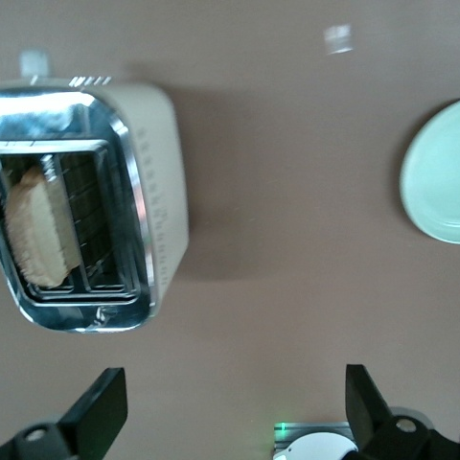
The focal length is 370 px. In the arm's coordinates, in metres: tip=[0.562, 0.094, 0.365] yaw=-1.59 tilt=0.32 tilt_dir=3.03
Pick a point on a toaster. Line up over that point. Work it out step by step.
Toaster: at (98, 139)
Going straight down, the gripper lands at: (261, 170)
Offset right in the image: about -0.131 m
Offset up in the image: about 0.073 m
Image right, in the arm's axes = (cos(yaw), sin(yaw)) = (cos(-1.59), sin(-1.59)) = (-0.019, -1.000)
Image up, in the arm's axes = (-sin(yaw), cos(yaw)) = (1.000, -0.019)
Move = offset right * image right + offset up * image up = -0.131 * (-0.019, -1.000) + 0.073 * (1.000, -0.019) = (0.075, 0.130) m
New position = tip + move = (0.562, 0.094) + (0.075, 0.130) = (0.637, 0.224) m
Distance to move = sqrt(0.075^2 + 0.130^2) = 0.150 m
Lined up before moving (within 0.02 m)? 0.150 >= 0.02, so no
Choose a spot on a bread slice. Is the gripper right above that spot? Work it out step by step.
Bread slice: at (38, 220)
Going straight down, the gripper lands at: (261, 170)
Offset right in the image: about -0.184 m
Offset up in the image: about 0.010 m (measured in the arm's xy plane; from this camera angle, the point appears below the landing spot)
Image right, in the arm's axes = (cos(yaw), sin(yaw)) = (cos(-1.59), sin(-1.59)) = (-0.019, -1.000)
Image up, in the arm's axes = (-sin(yaw), cos(yaw)) = (1.000, -0.019)
Move = offset right * image right + offset up * image up = -0.184 * (-0.019, -1.000) + 0.010 * (1.000, -0.019) = (0.013, 0.184) m
New position = tip + move = (0.562, 0.094) + (0.013, 0.184) = (0.575, 0.278) m
Distance to move = sqrt(0.013^2 + 0.184^2) = 0.184 m
Lined up (within 0.02 m)? 0.184 >= 0.02, so no
